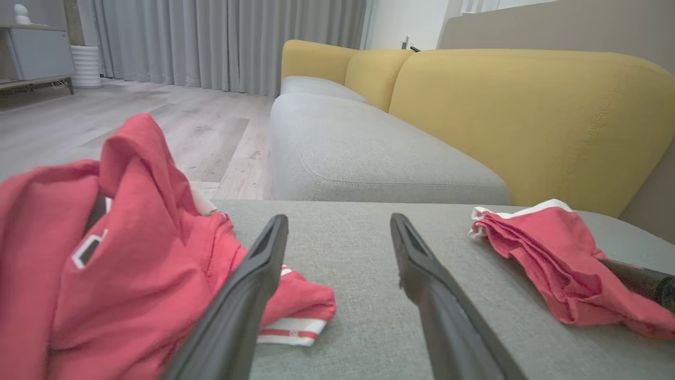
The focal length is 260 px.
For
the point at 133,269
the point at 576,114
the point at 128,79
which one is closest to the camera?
the point at 133,269

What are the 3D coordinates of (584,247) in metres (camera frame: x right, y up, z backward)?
(0.247, -0.045, -0.251)

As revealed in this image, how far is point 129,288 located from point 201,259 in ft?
0.169

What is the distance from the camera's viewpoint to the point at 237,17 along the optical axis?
2.807 metres

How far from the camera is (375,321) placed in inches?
6.98

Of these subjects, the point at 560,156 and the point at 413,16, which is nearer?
the point at 560,156

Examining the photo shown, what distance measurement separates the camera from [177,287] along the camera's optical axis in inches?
5.67

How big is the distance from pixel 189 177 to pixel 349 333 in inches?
45.24

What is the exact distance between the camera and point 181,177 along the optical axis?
22.0 cm

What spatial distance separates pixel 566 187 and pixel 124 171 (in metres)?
0.811

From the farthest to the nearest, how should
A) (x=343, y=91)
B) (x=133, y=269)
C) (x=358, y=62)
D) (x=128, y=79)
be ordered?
(x=128, y=79)
(x=358, y=62)
(x=343, y=91)
(x=133, y=269)

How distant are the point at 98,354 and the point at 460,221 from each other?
0.355 meters

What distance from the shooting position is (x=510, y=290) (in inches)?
8.75

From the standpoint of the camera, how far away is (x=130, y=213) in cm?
14.1

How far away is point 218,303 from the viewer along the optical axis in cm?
6.3

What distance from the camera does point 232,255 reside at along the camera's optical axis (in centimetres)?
17.9

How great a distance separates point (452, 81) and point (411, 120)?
0.978ft

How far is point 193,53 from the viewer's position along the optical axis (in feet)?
9.457

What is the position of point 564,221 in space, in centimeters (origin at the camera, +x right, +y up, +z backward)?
(24.8, -2.1, -27.6)

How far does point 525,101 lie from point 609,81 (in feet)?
0.590

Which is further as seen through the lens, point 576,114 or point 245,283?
point 576,114

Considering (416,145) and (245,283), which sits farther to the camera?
(416,145)

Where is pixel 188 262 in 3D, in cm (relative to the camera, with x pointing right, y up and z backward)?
(-9.3, -3.7, -15.8)
